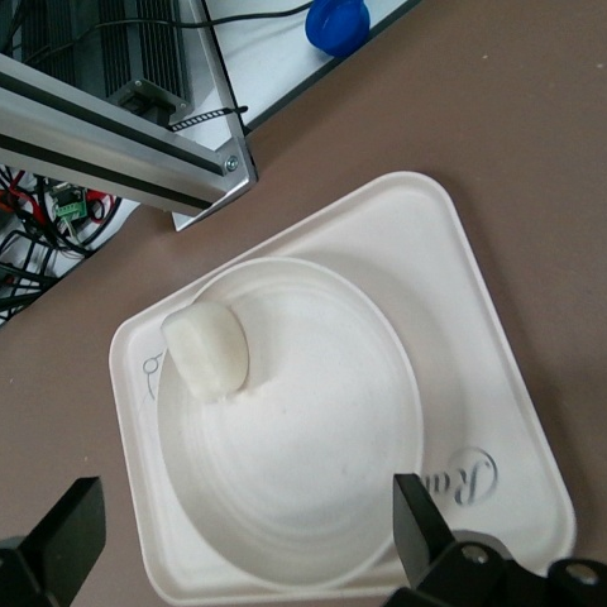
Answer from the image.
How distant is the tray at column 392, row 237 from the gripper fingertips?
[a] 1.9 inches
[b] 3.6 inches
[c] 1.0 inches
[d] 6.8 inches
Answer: [d]
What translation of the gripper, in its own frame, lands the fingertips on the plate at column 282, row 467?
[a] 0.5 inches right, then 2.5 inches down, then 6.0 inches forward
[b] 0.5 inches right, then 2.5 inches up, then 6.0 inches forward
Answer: [a]
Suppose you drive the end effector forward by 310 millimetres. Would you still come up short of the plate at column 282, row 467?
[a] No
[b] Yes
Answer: [a]
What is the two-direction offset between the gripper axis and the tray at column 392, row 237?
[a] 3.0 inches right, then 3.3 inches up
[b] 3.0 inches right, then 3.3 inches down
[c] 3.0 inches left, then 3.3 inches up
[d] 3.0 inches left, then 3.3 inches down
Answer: [a]
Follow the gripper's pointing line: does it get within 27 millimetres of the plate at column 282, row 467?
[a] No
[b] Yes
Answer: [a]
